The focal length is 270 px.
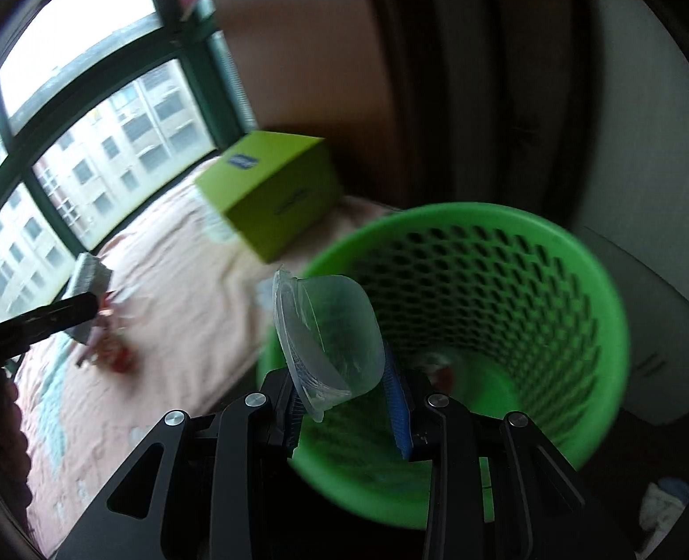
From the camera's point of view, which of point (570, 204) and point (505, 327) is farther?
point (570, 204)

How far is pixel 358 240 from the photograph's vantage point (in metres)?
0.267

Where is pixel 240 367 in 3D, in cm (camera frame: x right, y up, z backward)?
(-9.4, -7.9, -22.5)

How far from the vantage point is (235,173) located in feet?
0.980

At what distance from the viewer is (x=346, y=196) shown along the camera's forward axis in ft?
1.152

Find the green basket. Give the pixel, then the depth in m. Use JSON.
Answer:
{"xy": [565, 277], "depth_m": 0.173}

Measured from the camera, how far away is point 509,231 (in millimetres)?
220

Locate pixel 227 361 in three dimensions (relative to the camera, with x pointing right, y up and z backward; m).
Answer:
(-0.110, -0.077, -0.231)

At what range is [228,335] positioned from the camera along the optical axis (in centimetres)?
25.1

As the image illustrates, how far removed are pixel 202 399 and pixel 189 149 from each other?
826 millimetres

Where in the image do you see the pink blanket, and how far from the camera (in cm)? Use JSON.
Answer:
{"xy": [176, 277], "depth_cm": 35.2}

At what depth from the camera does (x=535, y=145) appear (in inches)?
14.08

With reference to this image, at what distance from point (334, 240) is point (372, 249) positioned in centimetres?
4.8

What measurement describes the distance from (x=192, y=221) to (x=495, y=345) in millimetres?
551

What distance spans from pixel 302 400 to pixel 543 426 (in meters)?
0.229

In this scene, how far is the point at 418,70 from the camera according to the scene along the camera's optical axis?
0.190 m

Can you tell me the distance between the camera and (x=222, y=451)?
0.053m

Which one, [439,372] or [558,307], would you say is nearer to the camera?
[558,307]

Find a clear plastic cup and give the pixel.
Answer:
(331, 339)
